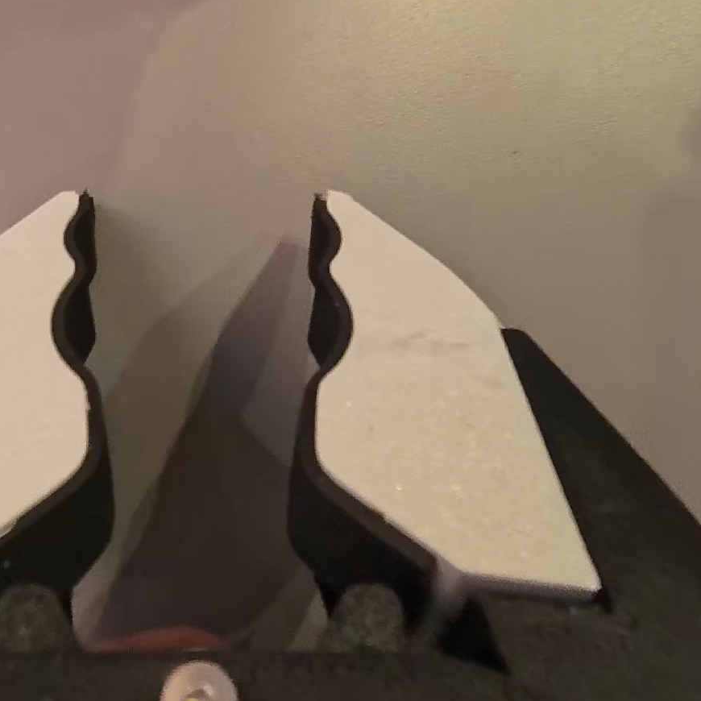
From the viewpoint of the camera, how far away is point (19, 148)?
12.8 cm

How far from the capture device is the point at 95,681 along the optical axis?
0.051 m

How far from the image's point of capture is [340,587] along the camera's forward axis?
81 millimetres

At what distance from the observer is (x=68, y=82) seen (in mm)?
132

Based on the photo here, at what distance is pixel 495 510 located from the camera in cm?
7.6

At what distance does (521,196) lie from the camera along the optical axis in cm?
16.8

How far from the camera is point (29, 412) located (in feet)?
0.240
